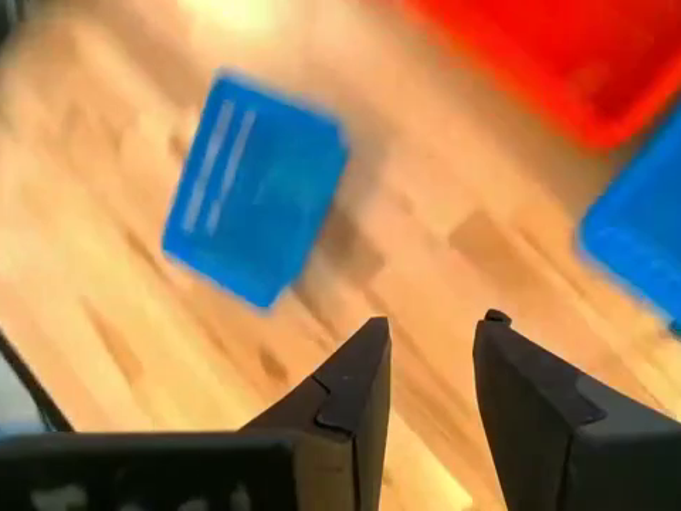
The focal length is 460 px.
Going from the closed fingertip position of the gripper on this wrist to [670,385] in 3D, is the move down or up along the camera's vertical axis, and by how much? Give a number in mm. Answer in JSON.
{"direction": "down", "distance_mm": 74}

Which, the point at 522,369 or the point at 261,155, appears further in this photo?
the point at 261,155

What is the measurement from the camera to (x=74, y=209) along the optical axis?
0.51m

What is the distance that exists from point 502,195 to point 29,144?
49.5 cm

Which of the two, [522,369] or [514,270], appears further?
[514,270]

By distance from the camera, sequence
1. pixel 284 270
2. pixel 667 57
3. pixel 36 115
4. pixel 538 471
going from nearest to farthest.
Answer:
pixel 538 471
pixel 667 57
pixel 284 270
pixel 36 115

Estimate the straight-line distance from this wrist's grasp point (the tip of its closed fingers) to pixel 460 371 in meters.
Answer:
0.27

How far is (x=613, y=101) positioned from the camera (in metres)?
0.30

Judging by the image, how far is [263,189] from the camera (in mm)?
411

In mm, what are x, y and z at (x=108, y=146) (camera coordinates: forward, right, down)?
(480, -228, -108)

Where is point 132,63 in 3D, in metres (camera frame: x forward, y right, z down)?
(0.458, -0.196, -0.183)

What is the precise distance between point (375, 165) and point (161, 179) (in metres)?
0.22

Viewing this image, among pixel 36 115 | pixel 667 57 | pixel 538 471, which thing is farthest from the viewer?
pixel 36 115

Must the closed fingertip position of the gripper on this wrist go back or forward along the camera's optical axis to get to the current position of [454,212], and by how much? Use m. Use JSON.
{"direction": "forward", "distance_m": 0.242}

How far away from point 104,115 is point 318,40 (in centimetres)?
24.0

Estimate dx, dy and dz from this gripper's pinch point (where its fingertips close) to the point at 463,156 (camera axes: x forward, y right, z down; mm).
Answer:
(235, 72, -94)

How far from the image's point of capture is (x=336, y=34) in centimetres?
37.2

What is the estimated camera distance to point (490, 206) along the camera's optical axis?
1.112 ft

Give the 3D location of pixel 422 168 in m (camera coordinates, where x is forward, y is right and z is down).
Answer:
(0.356, 0.065, -0.068)

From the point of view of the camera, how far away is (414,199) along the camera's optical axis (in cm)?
36.1

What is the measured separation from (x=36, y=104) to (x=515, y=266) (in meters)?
0.51

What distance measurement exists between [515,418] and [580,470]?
0.065 feet

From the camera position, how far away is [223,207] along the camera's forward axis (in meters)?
0.42

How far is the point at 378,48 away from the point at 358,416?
1.155 ft

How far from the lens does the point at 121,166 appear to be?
47.6 centimetres

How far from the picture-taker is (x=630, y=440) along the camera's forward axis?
4.8 cm

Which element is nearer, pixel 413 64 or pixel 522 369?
pixel 522 369
